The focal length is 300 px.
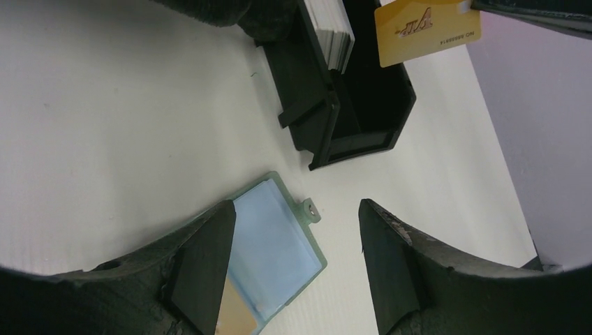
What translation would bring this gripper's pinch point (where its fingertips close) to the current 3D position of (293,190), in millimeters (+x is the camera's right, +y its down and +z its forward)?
(-5, 3, 142)

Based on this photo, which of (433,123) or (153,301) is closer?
(153,301)

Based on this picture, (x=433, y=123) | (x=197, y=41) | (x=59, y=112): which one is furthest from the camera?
(x=433, y=123)

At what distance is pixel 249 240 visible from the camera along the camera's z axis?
0.802 ft

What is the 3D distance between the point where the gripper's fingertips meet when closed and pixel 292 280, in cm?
13.1

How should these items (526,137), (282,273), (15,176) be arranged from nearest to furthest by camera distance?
(15,176) → (282,273) → (526,137)

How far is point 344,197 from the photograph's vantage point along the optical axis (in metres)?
0.32

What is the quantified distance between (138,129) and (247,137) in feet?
0.29

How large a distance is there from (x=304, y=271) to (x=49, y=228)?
0.18 metres

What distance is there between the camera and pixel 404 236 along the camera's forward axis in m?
0.09

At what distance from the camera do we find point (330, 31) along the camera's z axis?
27.4 cm

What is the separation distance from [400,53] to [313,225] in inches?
7.01

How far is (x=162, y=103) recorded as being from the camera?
9.61 inches

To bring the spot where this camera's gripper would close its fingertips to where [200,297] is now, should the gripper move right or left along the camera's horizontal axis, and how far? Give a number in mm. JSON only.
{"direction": "left", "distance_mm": 30}

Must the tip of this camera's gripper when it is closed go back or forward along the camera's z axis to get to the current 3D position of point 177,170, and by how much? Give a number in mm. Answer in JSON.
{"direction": "forward", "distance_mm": 87}

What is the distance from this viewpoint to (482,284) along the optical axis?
0.163 ft

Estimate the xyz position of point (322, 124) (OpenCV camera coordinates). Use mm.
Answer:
(18, -37, 254)

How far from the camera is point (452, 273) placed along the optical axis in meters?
0.06

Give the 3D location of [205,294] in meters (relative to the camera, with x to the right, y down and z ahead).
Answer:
(-0.032, 0.043, 0.101)

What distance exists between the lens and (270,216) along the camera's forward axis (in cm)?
25.8

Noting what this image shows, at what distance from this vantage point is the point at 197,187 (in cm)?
24.2

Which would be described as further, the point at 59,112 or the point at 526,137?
the point at 526,137

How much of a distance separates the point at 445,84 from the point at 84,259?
1.794ft

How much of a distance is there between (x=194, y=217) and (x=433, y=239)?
0.19 metres

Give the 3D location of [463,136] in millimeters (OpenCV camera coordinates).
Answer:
(274, -54, 505)

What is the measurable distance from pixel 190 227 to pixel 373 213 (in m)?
0.07

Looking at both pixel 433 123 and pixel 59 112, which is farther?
pixel 433 123
